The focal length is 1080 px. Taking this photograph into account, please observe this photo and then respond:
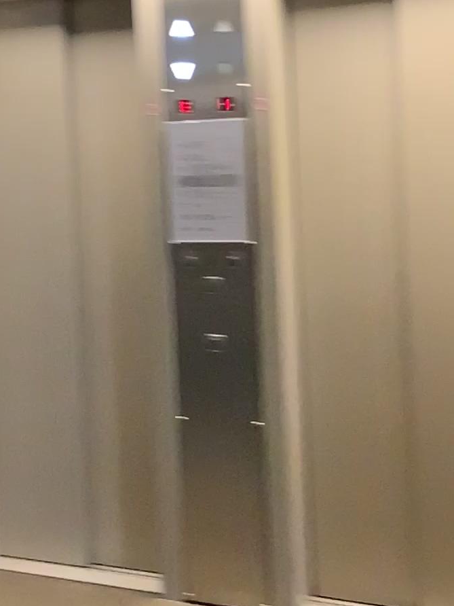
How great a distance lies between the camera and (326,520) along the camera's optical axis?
12.8 feet

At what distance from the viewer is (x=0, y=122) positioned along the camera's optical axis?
4.19 m

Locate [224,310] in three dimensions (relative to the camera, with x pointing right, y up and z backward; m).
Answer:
(-0.01, -0.03, -3.76)

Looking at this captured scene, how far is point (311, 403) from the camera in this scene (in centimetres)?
381

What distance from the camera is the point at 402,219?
364 cm

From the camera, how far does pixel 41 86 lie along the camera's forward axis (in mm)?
4107

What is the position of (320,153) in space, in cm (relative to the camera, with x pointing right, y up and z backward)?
(32, 51, -368)

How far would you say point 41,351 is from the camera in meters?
4.24

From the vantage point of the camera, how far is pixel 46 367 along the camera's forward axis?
4243 millimetres

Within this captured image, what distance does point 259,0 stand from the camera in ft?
11.8

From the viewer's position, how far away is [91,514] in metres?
4.30

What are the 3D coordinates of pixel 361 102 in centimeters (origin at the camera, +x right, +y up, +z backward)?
(46, 68, -364)
